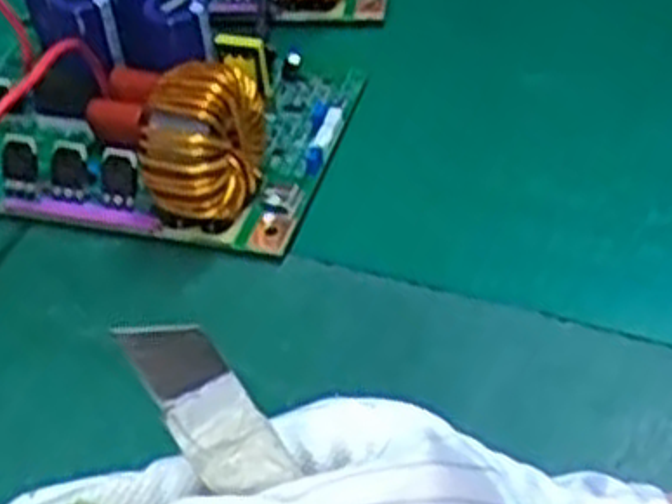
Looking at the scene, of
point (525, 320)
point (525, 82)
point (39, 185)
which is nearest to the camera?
point (525, 320)

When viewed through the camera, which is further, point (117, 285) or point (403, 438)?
point (117, 285)

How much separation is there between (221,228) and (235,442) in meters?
0.238

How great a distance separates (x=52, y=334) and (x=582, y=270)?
0.720 ft

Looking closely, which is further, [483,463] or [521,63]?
[521,63]

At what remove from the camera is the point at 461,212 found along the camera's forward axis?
0.528 metres

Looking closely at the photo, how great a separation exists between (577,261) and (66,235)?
0.222 meters

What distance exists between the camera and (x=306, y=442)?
30.5 centimetres

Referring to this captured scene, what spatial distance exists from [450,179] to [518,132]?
0.172ft

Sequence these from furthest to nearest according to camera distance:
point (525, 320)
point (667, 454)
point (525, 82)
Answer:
point (525, 82), point (525, 320), point (667, 454)

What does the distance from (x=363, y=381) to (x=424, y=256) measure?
0.075 m

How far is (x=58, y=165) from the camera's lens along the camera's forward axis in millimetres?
534

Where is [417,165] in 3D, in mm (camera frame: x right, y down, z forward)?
(38, -40, 551)

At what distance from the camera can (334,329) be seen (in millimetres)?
470

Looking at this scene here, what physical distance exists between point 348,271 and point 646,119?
6.93 inches

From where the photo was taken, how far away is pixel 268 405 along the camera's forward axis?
1.497ft

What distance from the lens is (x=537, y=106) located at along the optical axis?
600 millimetres

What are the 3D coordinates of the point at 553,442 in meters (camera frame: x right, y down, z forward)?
(0.080, 0.070, 0.430)

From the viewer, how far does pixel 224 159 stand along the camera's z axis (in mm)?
491

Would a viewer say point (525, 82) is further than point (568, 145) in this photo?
Yes

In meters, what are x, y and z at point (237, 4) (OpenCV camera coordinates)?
(-0.052, -0.131, 0.636)

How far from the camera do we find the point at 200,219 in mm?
508

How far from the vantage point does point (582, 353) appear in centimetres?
46.0
